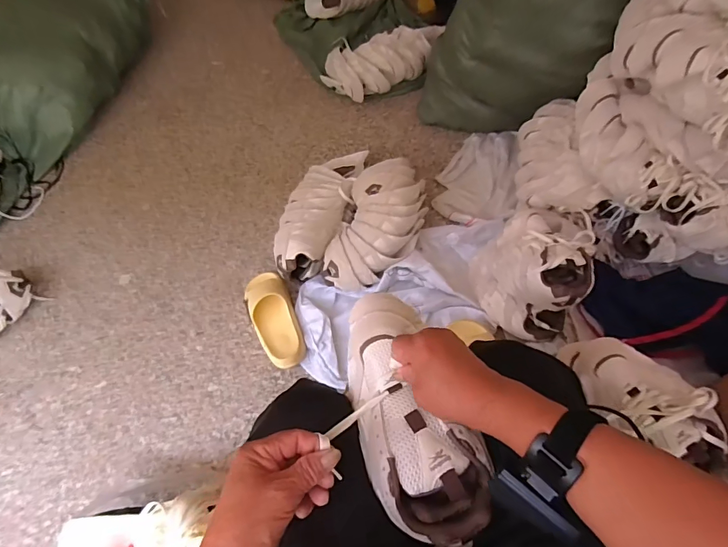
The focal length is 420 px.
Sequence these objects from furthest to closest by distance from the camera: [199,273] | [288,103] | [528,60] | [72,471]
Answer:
[288,103] > [199,273] > [528,60] > [72,471]

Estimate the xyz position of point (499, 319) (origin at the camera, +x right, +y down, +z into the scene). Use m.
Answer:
(0.286, 0.098, 0.879)

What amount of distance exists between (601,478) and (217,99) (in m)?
1.572

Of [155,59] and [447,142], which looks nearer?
[447,142]

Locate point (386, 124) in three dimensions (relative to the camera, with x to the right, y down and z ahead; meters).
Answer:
(0.074, -0.485, 1.351)

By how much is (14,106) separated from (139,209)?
455mm

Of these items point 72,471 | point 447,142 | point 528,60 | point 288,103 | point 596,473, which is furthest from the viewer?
point 288,103

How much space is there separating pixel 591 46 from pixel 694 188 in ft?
1.172

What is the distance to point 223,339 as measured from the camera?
972 millimetres

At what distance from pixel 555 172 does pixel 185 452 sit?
0.984 m

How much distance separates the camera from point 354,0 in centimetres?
167.8

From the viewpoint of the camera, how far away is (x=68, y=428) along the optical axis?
87.9cm

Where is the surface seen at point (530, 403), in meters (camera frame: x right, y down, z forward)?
(0.133, 0.104, 0.334)

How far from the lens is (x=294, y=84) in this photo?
149.6 cm

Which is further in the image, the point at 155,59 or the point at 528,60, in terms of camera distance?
the point at 155,59

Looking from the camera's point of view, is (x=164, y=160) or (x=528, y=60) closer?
(x=528, y=60)

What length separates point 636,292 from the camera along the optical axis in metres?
0.876

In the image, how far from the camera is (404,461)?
377mm

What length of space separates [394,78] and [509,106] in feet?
1.301

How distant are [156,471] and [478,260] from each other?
820mm

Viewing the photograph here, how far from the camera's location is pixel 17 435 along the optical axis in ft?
2.918

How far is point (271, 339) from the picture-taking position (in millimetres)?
916

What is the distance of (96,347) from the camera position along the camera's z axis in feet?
3.219
